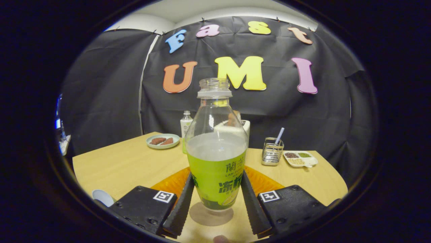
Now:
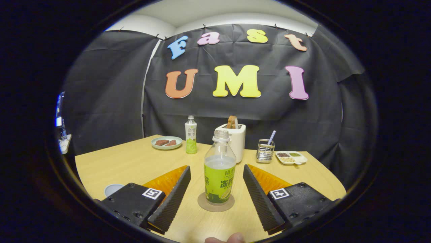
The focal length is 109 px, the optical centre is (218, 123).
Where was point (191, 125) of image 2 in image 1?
[187, 121]
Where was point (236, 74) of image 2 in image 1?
[238, 65]
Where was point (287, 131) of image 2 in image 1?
[295, 128]
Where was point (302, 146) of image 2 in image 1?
[311, 145]
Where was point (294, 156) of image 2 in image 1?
[303, 157]
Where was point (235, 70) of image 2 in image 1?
[237, 61]
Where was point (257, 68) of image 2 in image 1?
[261, 59]
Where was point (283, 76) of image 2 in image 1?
[289, 68]
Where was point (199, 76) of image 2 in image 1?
[198, 69]
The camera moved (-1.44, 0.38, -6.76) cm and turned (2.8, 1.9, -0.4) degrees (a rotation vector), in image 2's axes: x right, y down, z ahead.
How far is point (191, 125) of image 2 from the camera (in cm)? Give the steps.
Same point in image 1: (187, 121)
Lens distortion: small
With the camera's turn undone = (187, 121) rotated by (-2.8, -1.9, 0.4) degrees = (183, 126)
Shift in x = 183 - 191 = -8 px, too small to triangulate
Depth ≈ 49.6 cm
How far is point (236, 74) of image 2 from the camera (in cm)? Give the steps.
Same point in image 1: (238, 65)
Lens distortion: too large to triangulate
Depth ≈ 65.9 cm
